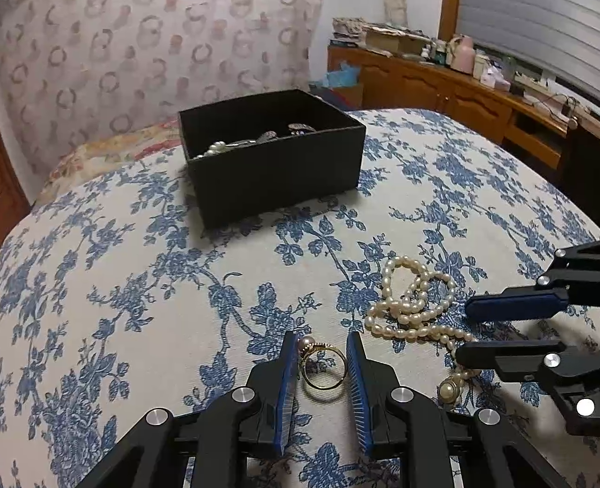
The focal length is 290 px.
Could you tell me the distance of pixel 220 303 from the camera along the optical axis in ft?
0.508

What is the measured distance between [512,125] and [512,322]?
1.288m

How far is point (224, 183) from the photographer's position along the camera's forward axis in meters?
0.179

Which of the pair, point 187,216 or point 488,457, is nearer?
point 488,457

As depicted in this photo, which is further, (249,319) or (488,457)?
(249,319)

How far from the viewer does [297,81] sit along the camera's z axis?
1.973 metres

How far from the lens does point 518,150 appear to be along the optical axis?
99.4 centimetres

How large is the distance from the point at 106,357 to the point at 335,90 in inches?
75.47

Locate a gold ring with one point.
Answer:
(321, 367)

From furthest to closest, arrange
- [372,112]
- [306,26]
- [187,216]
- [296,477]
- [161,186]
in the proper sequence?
1. [306,26]
2. [372,112]
3. [161,186]
4. [187,216]
5. [296,477]

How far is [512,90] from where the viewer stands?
41.86 inches

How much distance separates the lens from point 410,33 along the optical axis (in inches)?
51.19

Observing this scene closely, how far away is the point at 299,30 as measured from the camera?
5.520 feet

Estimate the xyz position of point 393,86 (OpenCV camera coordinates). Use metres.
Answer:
(0.546, -0.979, 1.504)

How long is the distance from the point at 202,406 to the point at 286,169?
6.04 inches

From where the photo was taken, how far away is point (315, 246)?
7.32 inches

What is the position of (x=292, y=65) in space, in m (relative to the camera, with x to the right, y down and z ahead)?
(-0.080, -1.349, 1.860)

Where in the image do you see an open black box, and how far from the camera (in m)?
(271, 171), 0.189 m

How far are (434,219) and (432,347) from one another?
0.112 metres

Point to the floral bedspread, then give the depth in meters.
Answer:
(137,278), 0.169 meters
